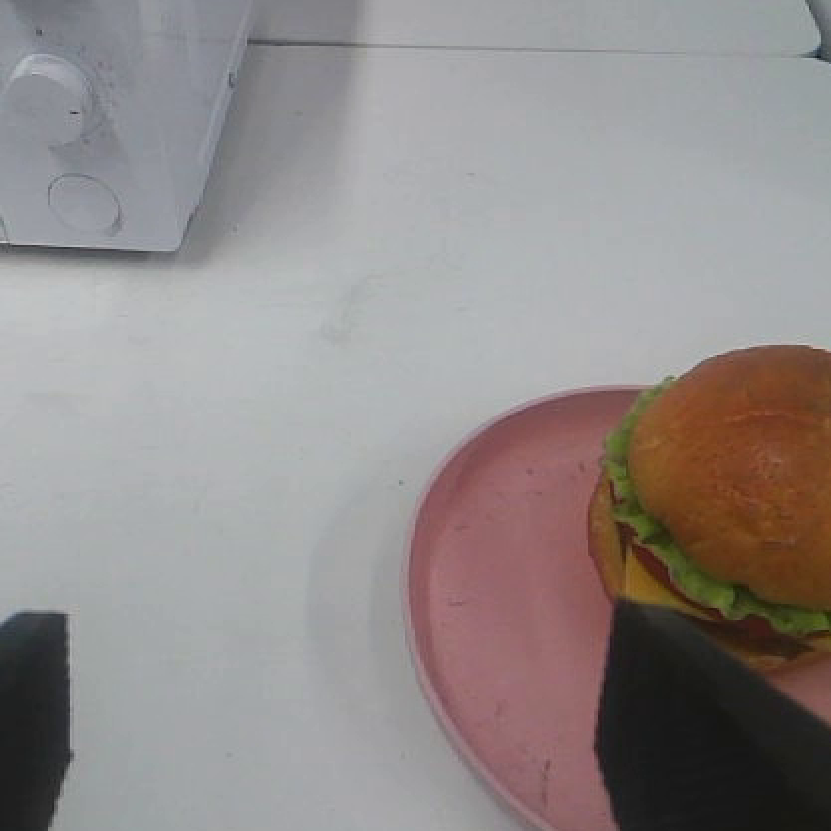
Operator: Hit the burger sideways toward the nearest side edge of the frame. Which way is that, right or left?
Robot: right
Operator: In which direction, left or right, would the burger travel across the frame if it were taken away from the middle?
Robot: right
